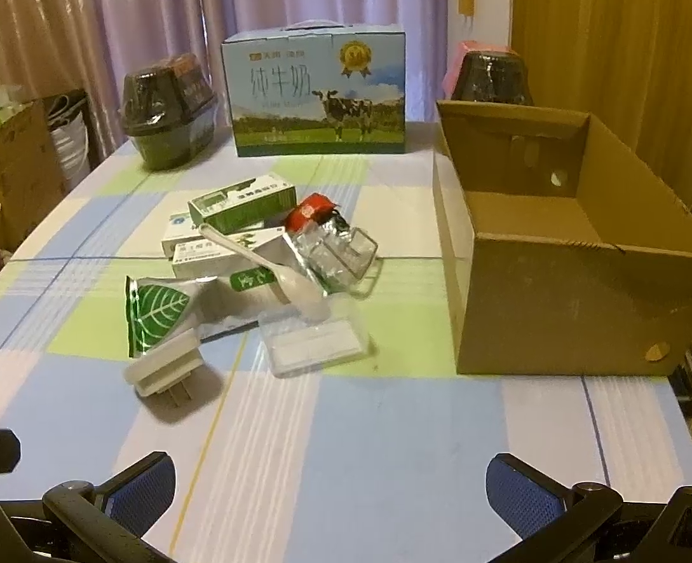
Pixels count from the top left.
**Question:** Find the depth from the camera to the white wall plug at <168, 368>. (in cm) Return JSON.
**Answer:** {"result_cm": 33.9}

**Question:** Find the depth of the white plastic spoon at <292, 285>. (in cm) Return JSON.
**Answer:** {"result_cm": 43.3}

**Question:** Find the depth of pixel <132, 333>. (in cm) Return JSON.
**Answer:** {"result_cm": 40.6}

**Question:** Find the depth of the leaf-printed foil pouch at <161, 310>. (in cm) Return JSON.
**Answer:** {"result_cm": 41.3}

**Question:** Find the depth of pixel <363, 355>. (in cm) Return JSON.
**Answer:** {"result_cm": 40.2}

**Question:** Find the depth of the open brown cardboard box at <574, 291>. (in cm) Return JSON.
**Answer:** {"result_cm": 31.7}

